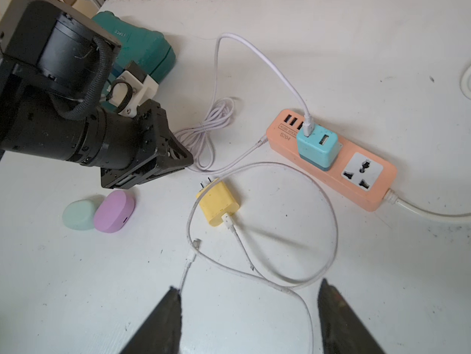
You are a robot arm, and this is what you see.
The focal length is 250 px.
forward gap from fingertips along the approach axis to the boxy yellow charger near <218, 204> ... 20 cm
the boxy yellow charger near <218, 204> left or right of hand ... left
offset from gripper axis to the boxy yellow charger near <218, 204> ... 4 cm left, 11 cm down
